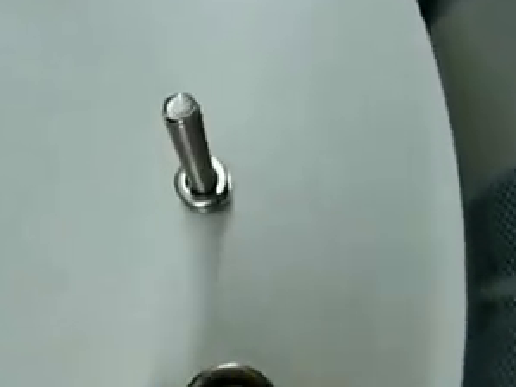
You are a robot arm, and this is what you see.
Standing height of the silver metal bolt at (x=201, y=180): 64 mm
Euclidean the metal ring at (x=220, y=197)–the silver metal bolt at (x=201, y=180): 16 mm
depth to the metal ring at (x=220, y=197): 138 mm
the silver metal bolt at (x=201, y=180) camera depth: 124 mm
